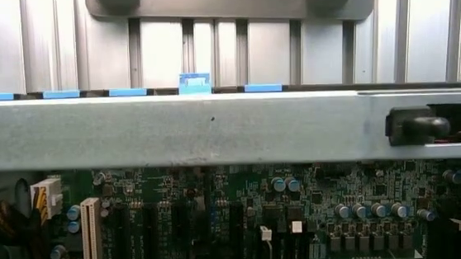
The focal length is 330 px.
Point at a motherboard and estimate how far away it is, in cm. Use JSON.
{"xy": [340, 226], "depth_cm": 23.4}
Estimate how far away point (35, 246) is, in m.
0.22
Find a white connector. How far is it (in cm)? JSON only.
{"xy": [46, 193], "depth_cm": 20.9}
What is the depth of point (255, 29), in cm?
24.0
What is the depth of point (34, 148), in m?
0.08
